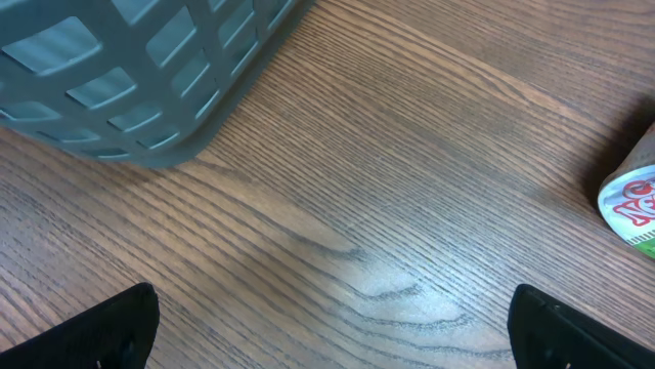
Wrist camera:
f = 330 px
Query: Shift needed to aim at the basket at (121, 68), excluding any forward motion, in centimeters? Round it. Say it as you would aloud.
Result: seven centimetres to the left, then six centimetres up
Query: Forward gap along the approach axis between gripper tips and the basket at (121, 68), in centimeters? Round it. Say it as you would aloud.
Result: five centimetres
